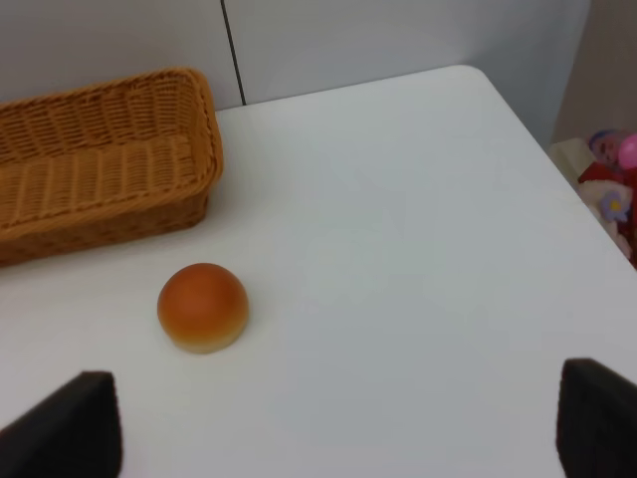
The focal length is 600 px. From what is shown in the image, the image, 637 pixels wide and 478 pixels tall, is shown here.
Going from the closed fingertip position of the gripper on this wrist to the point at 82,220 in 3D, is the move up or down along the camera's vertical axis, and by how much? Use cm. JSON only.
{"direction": "up", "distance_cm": 4.9}

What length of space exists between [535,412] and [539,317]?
0.269 ft

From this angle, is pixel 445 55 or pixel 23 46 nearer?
pixel 23 46

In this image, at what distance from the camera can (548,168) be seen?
1.909 feet

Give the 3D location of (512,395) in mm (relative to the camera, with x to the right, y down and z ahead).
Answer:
(134, 105, 416)

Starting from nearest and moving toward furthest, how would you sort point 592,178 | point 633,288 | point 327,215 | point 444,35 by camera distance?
point 633,288 < point 327,215 < point 444,35 < point 592,178

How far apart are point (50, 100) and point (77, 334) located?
0.873 ft

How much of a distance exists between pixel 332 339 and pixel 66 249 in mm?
261

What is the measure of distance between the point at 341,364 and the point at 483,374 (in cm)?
10.1

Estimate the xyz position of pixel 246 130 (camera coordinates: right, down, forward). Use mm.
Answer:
(-79, -126, 674)

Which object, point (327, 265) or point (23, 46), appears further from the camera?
point (23, 46)

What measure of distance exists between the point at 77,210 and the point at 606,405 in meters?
0.462

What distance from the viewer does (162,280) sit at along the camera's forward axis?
0.522m

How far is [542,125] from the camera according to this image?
0.852 meters

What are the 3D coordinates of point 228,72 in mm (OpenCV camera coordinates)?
(-99, -191, 672)

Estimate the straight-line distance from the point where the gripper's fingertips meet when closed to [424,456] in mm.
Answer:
300

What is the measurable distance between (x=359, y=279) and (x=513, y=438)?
17.2 centimetres

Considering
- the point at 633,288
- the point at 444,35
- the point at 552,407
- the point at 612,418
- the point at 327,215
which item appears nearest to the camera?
the point at 612,418

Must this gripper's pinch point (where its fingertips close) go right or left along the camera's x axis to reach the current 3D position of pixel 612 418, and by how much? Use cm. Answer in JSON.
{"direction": "right", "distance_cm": 4.3}

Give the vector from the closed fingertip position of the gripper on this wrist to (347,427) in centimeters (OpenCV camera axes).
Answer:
(1.6, 9.5, 29.1)

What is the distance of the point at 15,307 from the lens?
51.5 centimetres

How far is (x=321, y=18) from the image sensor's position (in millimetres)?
650

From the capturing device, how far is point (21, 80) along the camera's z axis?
24.47 inches

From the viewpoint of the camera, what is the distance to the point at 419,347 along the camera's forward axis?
450mm

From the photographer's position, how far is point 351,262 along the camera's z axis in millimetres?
517

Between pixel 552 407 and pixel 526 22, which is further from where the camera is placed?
pixel 526 22

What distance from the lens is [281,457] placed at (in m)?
0.400
